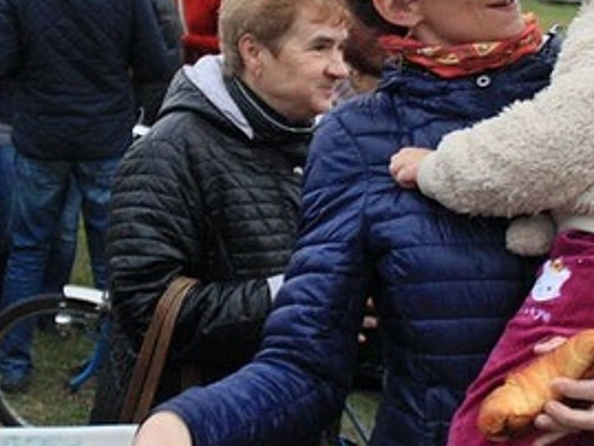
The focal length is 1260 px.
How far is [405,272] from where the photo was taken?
1908 millimetres

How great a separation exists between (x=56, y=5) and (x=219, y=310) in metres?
3.69

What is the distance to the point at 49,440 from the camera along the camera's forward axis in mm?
2045

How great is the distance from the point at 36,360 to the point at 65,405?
1.83 ft

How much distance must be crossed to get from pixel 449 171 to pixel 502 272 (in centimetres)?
22

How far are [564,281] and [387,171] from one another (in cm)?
34

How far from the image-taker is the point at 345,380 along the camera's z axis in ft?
6.74

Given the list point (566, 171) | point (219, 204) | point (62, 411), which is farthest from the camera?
point (62, 411)

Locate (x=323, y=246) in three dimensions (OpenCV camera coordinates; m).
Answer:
(0.04, 0.04, 1.99)

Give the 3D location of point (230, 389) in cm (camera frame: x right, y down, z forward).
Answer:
(-10, 25, 191)

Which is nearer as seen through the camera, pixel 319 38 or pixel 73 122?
pixel 319 38

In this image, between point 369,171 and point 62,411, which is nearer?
point 369,171

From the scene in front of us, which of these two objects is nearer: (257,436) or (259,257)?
(257,436)

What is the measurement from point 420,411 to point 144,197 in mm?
1175

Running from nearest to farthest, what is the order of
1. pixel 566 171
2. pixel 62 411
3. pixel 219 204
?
pixel 566 171 < pixel 219 204 < pixel 62 411

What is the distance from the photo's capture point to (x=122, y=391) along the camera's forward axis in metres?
3.19

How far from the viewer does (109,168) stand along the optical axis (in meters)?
6.42

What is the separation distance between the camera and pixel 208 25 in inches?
354

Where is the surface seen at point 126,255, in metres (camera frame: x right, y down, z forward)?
(-0.40, 0.07, 2.93)

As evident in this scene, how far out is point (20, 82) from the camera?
6.27m

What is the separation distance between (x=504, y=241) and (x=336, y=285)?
0.27 meters

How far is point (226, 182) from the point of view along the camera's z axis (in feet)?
9.78

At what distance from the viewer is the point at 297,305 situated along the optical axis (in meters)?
2.00
